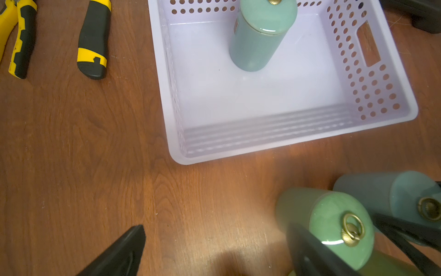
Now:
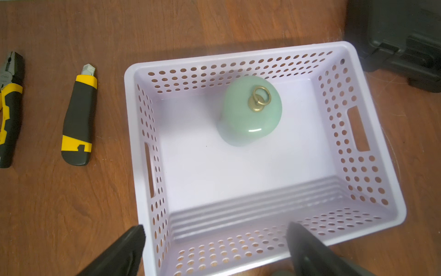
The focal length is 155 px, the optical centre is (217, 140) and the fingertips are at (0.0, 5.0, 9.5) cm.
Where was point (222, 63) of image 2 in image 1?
out of view
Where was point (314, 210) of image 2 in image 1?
[325, 132]
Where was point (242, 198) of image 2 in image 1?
[254, 119]
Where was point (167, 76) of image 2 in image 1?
out of view
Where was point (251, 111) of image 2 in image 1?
[268, 3]
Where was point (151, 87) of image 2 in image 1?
[167, 1]
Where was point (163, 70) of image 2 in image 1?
out of view
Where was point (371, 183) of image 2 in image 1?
[382, 94]
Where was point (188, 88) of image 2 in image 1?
[201, 9]
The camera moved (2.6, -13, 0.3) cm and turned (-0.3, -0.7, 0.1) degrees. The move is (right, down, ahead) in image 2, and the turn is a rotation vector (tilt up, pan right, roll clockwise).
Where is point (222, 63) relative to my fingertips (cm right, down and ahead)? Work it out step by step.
Match in image 1: out of view, so can't triangulate
Depth ≈ 22.5 cm
Right of the camera ≈ 0.7 cm
Down from the camera ≈ -10.5 cm
From the fingertips = (right, down, depth) − fingertips = (0.7, -10.5, 22.5) − (0.0, 5.0, 9.5) = (0.7, -15.5, 13.0) cm
Is that point where the fingertips would close? no
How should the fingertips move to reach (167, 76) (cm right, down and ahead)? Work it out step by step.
Match in image 1: out of view, so can't triangulate
Depth ≈ 22.8 cm
Right of the camera ≈ -7.5 cm
Down from the camera ≈ -8.8 cm
From the fingertips = (right, down, depth) − fingertips = (-7.5, -8.8, 22.8) − (0.0, 5.0, 9.5) = (-7.5, -13.8, 13.3) cm
Is that point where the fingertips would close? no
